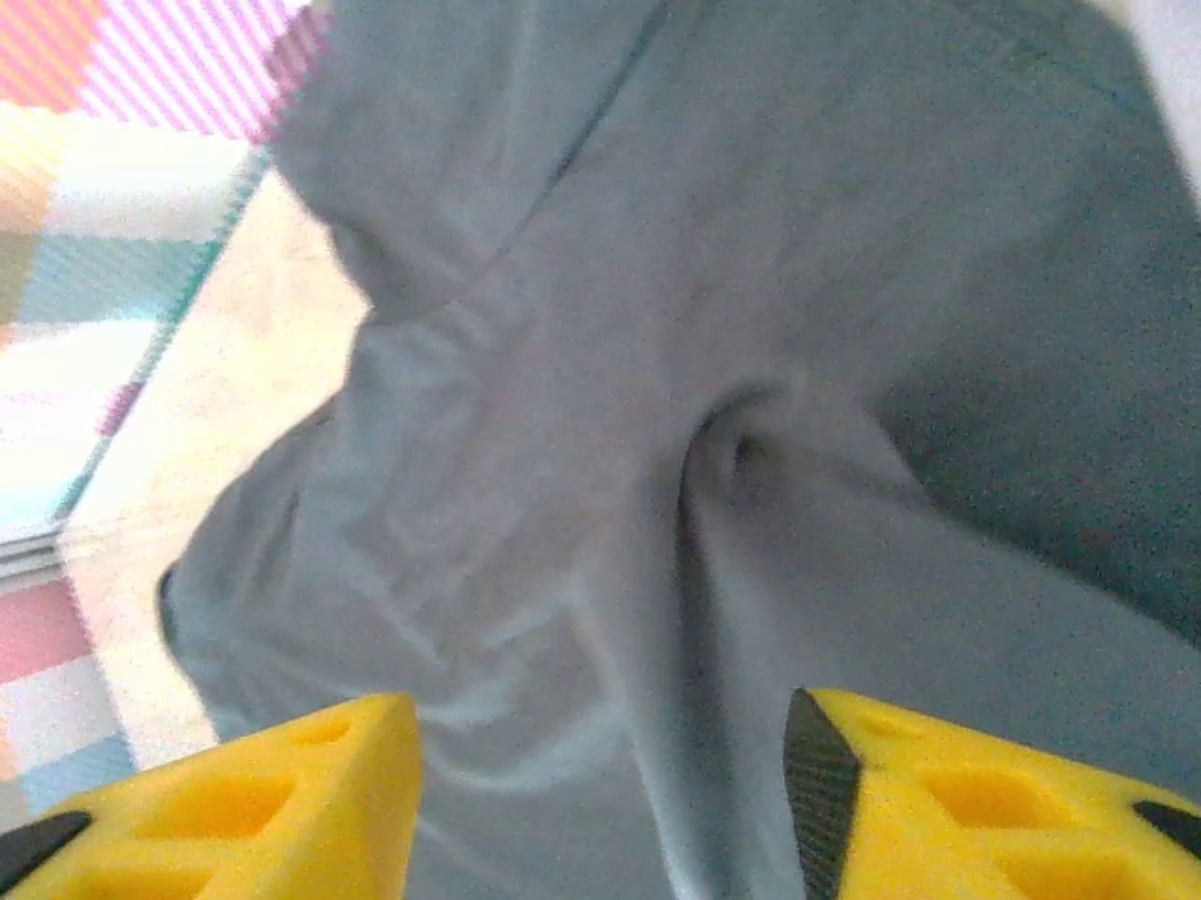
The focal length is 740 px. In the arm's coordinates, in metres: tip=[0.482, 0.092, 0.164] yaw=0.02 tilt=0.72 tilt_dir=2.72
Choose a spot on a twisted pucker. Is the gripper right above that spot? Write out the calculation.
Twisted pucker: pixel (742, 450)
Spot straight below the gripper: (927, 506)
Gap right in the image ~ -0.057 m
Gap up in the image ~ 0.010 m
Image right, in the arm's axes = (cos(yaw), sin(yaw)) = (cos(0.02), sin(0.02)) = (1.000, 0.020)
Image up, in the arm's axes = (-sin(yaw), cos(yaw)) = (-0.020, 1.000)
Move = gap right * image right + gap up * image up = -0.057 * (1.000, 0.020) + 0.010 * (-0.020, 1.000) = (-0.057, 0.009) m
Goal = tip + move = (0.482, 0.092) + (-0.057, 0.009) = (0.425, 0.101) m
Length of the move = sqrt((-0.057)**2 + 0.009**2) = 0.058 m
Lined up (within 0.02 m)? 0.058 >= 0.02, so no
